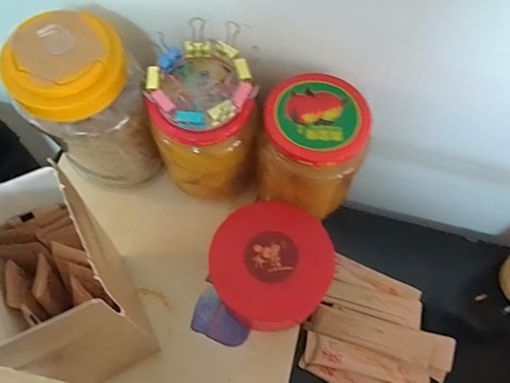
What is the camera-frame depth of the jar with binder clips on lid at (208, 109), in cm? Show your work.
Edge pixels: (204, 20), (191, 195)
Actual size across the view ≈ 15.5 cm
Size in the image = √((204 - 191)² + (195 - 20)²) = 175 px
Focal length ≈ 410 px
Depth = focal length × actual size / size in the image = 410 × 15.5 / 175 = 36.3 cm
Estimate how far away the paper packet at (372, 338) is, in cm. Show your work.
Edge pixels: (309, 318), (454, 357)
Actual size across the view ≈ 15.6 cm
Size in the image = √((454 - 309)² + (357 - 318)²) = 150 px
Depth = focal length × actual size / size in the image = 410 × 15.6 / 150 = 42.6 cm
